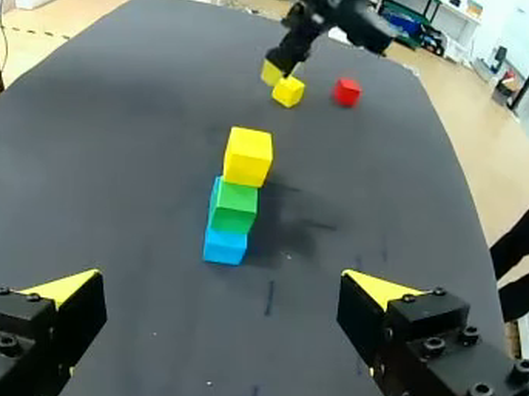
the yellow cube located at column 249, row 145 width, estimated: 3.1 centimetres
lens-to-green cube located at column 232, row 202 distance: 23.3 centimetres
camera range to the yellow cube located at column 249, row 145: 23.3 centimetres
